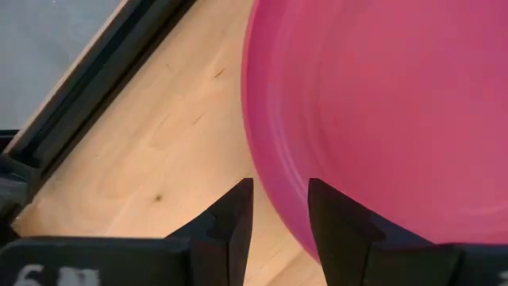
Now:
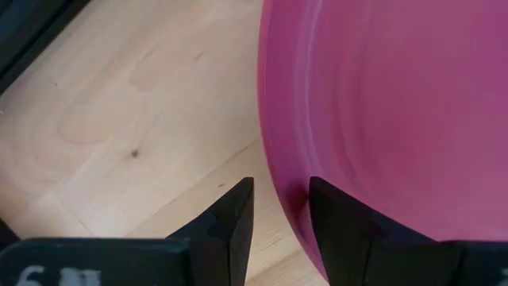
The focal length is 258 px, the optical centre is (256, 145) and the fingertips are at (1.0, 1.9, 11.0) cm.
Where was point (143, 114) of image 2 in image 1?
[161, 166]
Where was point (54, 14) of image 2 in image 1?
[95, 108]
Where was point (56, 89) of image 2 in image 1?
[97, 158]
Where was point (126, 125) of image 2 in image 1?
[150, 177]
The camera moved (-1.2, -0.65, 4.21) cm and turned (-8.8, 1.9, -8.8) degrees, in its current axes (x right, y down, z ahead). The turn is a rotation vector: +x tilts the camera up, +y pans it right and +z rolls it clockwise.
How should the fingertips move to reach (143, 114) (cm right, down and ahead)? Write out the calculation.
Match in image 1: (161, 166)
Lens distortion: small
Corrected for the turn = (161, 166) rotated by (8.8, -1.9, 8.8) degrees = (152, 111)
Disparity in x = 152 - 143 = 9 px, too small to triangulate
Depth by eye ≈ 13.2 cm
Right of the camera = (x - centre x) × depth / focal length = (143 - 256) × 13.2 / 258 = -5.8 cm
Down from the camera = (y - centre y) × depth / focal length = (114 - 145) × 13.2 / 258 = -1.6 cm
From the fingertips = (right, down, depth) - fingertips = (-5.8, -1.6, 13.2) - (1.0, 1.9, 11.0) = (-6.8, -3.5, 2.2) cm
Between the fingers? no
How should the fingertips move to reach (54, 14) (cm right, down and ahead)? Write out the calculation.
Match in image 1: (95, 108)
Lens distortion: small
Corrected for the turn = (95, 108) rotated by (8.8, -1.9, 8.8) degrees = (87, 38)
Disparity in x = 87 - 54 = 33 px
Pixels from centre = 87 - 256 = -169 px
Depth = (focal length × move right - pixels from centre × move ahead) / disparity = (258 × (-1.2) - (-169) × 4.21) / 33 = (-309.6 - (-711.49)) / 33 = 401.89 / 33 = 12.2 cm
Right of the camera ≈ -9.7 cm
Down from the camera ≈ -6.3 cm
From the fingertips = (right, down, depth) - fingertips = (-9.7, -6.3, 12.2) - (1.0, 1.9, 11.0) = (-10.7, -8.2, 1.2) cm
Between the fingers? no
